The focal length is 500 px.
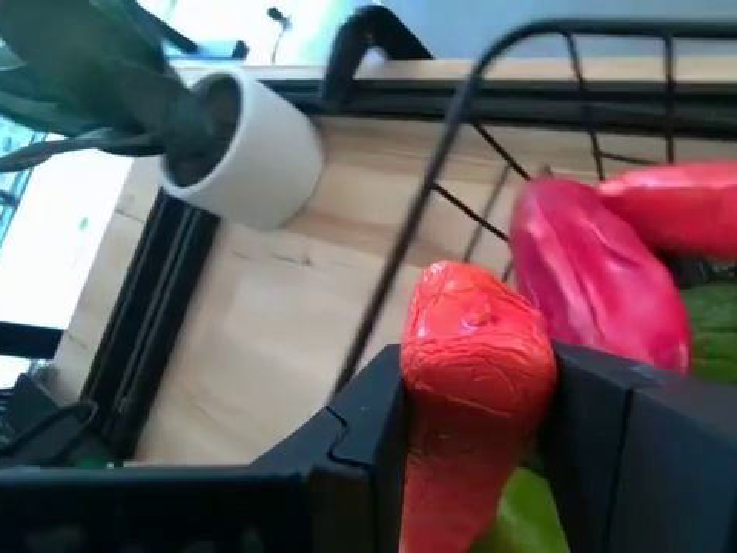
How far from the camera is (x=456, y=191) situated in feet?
1.02

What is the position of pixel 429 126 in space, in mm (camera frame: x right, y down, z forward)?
(42, -102, 336)

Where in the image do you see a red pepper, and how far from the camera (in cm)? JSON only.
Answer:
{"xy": [476, 357], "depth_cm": 8.2}

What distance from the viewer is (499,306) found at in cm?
9.1

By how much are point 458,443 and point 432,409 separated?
0.01 metres

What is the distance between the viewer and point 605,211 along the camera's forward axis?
0.14 m

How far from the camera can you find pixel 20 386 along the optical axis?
515 mm

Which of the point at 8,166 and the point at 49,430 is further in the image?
the point at 49,430

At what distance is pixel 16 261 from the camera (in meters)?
2.67

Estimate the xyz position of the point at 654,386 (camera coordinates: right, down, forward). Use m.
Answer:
(0.037, 0.014, 0.061)

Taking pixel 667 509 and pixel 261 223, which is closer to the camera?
pixel 667 509

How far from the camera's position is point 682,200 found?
0.456ft

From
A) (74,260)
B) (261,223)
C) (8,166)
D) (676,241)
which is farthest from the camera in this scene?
(74,260)

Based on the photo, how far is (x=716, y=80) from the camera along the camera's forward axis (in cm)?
22.1

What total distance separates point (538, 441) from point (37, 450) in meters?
0.45

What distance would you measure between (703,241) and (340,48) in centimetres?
28.5

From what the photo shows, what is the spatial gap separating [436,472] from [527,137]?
240mm

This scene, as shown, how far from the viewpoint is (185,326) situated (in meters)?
0.44
